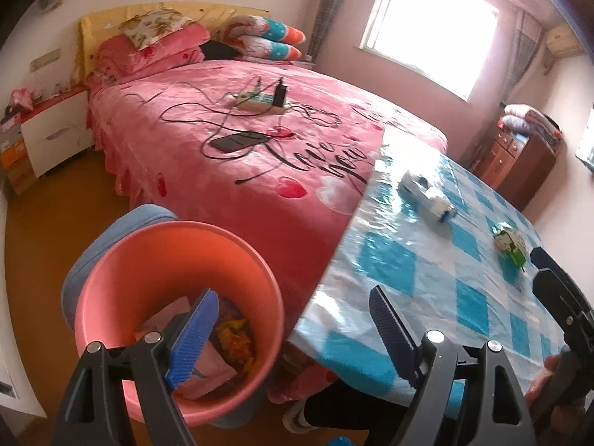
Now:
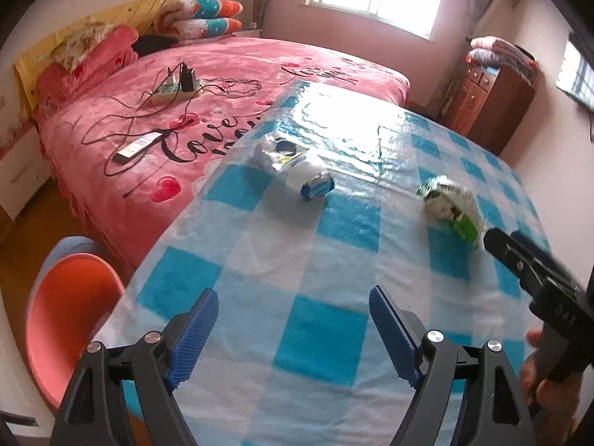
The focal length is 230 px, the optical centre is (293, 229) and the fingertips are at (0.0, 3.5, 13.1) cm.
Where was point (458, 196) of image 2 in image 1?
[515, 236]
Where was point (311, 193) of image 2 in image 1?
[447, 217]
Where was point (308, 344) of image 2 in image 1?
[468, 309]
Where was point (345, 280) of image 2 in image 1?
[473, 274]
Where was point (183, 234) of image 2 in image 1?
[378, 225]
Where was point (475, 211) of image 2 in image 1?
[524, 247]
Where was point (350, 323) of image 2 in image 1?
[481, 299]
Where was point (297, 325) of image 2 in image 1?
[461, 297]
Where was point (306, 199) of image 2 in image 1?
[441, 220]
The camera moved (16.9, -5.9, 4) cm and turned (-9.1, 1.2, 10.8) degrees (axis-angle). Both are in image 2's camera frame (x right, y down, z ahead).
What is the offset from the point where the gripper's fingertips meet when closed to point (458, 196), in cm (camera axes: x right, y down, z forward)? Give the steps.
In image 1: (515, 236)
Lens distortion: too large to triangulate
Depth ≈ 20.0 cm
Right of the camera ≈ 17.9 cm
Down from the camera ≈ -3.6 cm
Offset = (right, down, depth) − fingertips = (17.9, -3.6, 20.0) − (0.0, 3.5, 13.1) = (17.9, -7.1, 6.9) cm
Would the fingertips close on that exact spot? no
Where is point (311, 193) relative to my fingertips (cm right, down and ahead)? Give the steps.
In image 1: (447, 217)
Lens distortion: too large to triangulate
Depth ≈ 20.6 cm
Right of the camera = (x − centre x) × depth / focal length = (311 − 293) × 20.6 / 230 = 1.6 cm
Down from the camera = (y − centre y) × depth / focal length = (193 − 229) × 20.6 / 230 = -3.2 cm
Offset = (right, down, depth) − fingertips = (1.6, -3.2, 20.6) − (0.0, 3.5, 13.1) = (1.6, -6.7, 7.5) cm
Would the fingertips close on that exact spot? no
